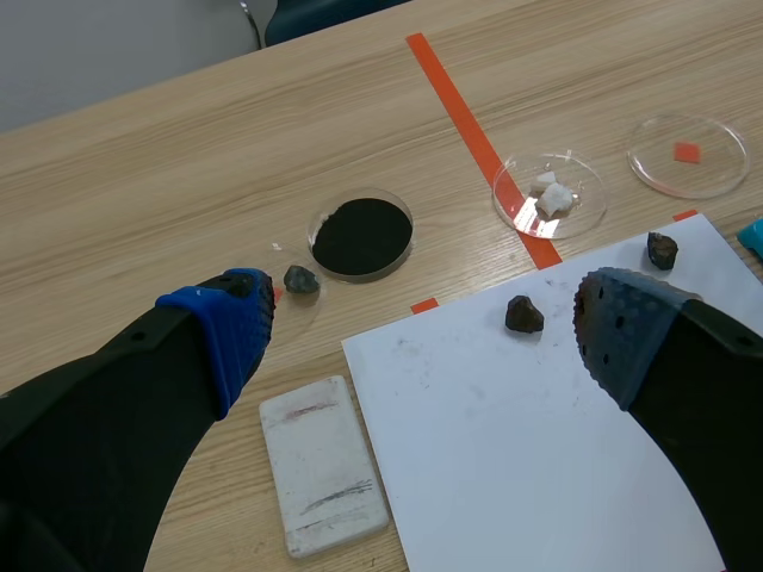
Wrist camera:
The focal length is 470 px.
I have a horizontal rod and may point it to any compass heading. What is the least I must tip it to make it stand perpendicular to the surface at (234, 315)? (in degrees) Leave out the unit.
1
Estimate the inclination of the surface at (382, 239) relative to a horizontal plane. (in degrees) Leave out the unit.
2
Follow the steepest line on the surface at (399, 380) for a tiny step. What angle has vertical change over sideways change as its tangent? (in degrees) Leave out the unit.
1
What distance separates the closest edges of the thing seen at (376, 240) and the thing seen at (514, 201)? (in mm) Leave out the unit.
70
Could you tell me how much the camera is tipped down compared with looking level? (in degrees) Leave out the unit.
59
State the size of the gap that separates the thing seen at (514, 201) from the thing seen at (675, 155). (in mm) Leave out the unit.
31
